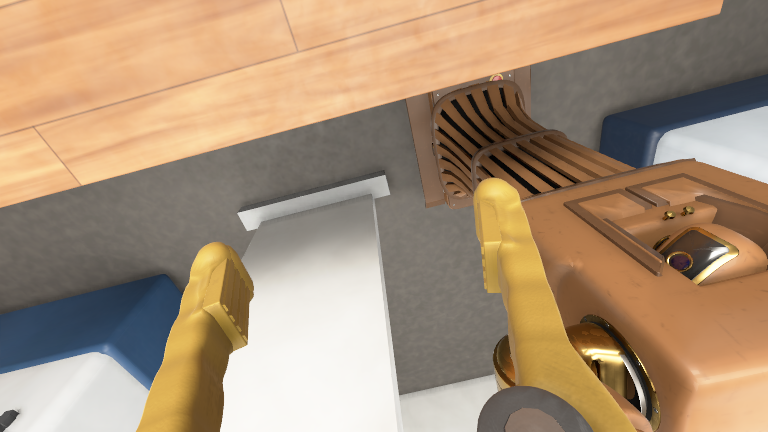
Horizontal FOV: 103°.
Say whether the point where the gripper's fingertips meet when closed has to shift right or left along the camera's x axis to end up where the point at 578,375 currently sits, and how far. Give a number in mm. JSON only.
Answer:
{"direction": "right", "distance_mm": 47}

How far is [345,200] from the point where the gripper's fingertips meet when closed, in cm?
125.0

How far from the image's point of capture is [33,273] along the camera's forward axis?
1499 millimetres

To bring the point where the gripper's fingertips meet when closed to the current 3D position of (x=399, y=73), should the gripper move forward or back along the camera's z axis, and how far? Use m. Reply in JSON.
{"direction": "forward", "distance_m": 0.279}

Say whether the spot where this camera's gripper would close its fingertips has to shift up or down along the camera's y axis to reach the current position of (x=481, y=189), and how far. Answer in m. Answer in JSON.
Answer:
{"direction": "up", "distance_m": 0.020}

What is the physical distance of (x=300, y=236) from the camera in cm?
119.4

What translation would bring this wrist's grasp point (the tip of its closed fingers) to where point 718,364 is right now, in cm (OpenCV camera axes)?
(29.3, 11.6, 12.4)

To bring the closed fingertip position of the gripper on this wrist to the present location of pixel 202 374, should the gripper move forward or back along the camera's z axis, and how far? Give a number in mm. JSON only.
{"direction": "back", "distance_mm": 54}

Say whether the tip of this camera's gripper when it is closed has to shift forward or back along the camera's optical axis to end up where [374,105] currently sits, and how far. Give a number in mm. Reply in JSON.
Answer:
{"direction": "forward", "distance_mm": 297}

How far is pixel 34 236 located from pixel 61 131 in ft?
5.049

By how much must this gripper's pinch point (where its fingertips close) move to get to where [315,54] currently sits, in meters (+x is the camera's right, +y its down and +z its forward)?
(-0.077, -0.217, 0.260)

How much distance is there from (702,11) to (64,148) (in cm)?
88.2

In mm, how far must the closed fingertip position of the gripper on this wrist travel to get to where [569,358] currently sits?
91

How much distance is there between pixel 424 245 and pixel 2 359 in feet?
6.064

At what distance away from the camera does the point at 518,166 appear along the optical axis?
0.689 metres

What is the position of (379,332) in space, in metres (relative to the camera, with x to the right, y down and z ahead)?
(-0.011, 0.273, 0.721)

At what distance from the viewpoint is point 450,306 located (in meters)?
1.850

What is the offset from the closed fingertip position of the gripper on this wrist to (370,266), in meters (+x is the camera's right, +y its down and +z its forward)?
(-0.030, 0.144, 0.801)

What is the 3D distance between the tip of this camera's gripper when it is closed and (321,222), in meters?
1.142

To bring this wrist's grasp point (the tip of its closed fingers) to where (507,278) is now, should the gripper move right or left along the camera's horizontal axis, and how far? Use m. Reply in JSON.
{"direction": "right", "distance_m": 0.046}
